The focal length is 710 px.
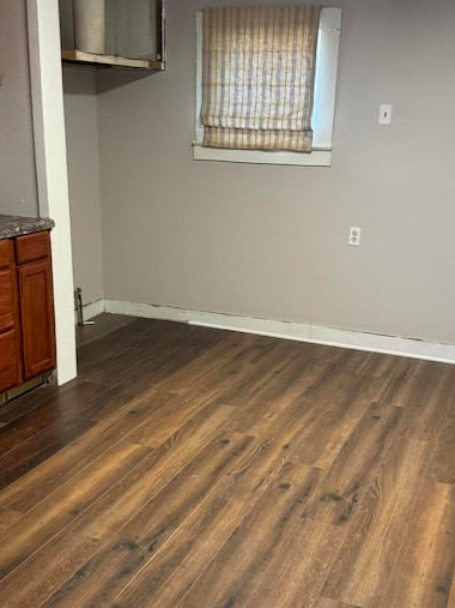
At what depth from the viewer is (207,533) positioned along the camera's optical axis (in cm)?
247

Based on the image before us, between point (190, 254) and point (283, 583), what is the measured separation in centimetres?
290

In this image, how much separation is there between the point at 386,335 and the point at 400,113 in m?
1.32

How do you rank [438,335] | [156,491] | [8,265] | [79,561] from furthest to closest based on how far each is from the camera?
[438,335], [8,265], [156,491], [79,561]

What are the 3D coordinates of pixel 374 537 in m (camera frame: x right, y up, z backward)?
(0.52, -0.82, -2.46)

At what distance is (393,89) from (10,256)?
233 centimetres

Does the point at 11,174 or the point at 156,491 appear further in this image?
the point at 11,174

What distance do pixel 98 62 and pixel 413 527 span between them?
2909 mm

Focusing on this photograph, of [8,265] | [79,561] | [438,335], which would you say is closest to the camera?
[79,561]

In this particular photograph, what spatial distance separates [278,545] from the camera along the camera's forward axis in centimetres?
241

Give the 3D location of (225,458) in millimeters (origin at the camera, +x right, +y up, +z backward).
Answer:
(-7, -661, -3006)

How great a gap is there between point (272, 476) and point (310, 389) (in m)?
1.00

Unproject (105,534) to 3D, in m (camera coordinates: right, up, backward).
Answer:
(-0.42, -0.80, -2.46)

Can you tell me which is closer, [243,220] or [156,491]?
[156,491]

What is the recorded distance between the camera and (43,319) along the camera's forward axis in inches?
141

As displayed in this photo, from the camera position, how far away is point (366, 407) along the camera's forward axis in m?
3.56

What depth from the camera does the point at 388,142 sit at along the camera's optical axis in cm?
414

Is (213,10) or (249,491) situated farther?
(213,10)

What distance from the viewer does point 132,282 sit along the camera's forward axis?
16.5 feet

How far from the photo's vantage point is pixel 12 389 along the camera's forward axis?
3522 millimetres

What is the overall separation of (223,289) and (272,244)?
0.48 metres

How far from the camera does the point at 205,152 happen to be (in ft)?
15.1

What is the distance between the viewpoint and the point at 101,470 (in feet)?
9.46
